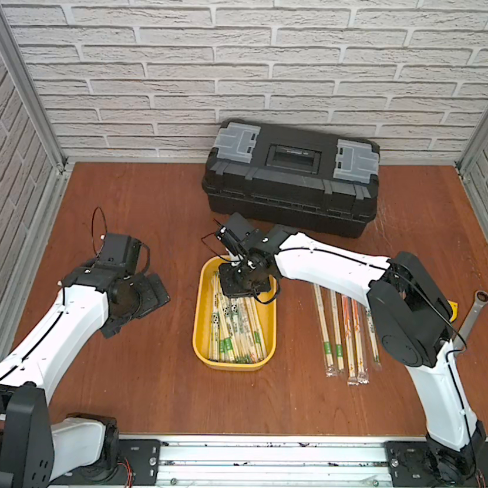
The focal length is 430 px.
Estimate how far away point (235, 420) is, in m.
0.809
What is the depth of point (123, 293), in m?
0.647
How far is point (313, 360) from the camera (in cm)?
88.0
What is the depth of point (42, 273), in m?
1.008
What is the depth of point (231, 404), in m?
0.824
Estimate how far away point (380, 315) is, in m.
0.537
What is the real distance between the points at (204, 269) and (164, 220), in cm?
22.5
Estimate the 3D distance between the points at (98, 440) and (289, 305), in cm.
47.0
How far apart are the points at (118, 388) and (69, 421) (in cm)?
20.9
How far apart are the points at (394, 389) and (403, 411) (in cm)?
4.0
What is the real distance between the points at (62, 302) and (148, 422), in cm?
37.8
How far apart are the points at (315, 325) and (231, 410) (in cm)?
25.1
